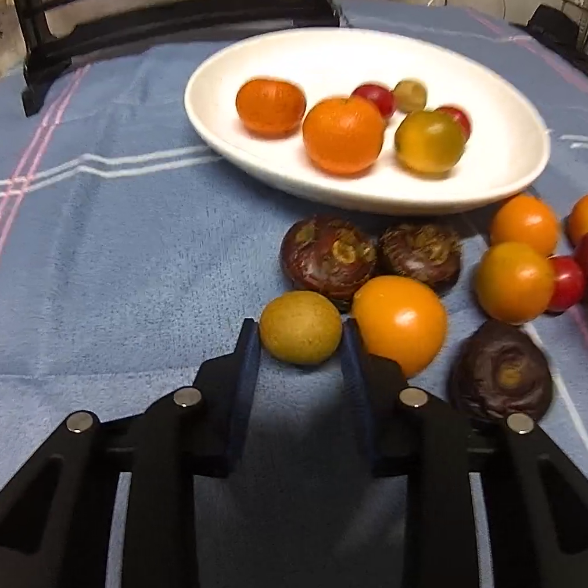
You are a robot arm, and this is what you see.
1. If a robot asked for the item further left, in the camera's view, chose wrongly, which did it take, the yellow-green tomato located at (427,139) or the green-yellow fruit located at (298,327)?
The yellow-green tomato
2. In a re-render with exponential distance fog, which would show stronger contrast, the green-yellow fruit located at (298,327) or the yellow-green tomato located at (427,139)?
The green-yellow fruit
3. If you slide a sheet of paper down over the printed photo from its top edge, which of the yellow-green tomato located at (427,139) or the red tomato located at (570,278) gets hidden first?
The yellow-green tomato
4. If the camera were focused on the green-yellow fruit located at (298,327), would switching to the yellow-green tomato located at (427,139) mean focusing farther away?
Yes
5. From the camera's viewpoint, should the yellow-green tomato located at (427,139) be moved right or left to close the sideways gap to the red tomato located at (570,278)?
Right
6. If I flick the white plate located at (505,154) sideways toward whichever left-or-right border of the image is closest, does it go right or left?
Right
